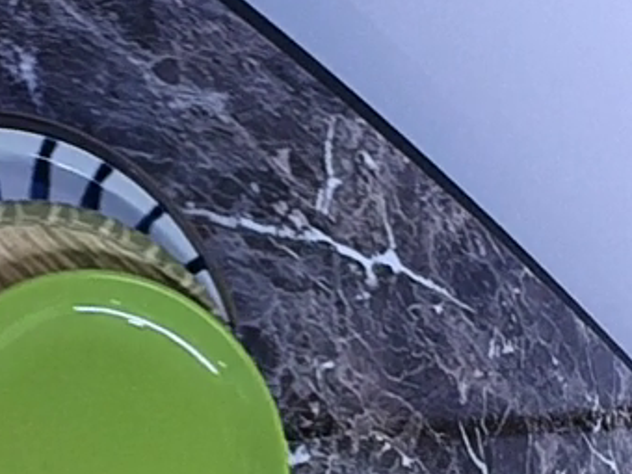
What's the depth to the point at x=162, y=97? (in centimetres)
Somewhere near 31.2 cm.

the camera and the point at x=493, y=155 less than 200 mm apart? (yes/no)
no

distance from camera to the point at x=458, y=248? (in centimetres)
I'd say 48.0 cm.

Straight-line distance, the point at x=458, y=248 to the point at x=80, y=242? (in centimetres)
That's roughly 32.4 cm.

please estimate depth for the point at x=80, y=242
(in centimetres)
22.1 cm, roughly.

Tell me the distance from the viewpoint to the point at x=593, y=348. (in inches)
Looks like 25.6 in.

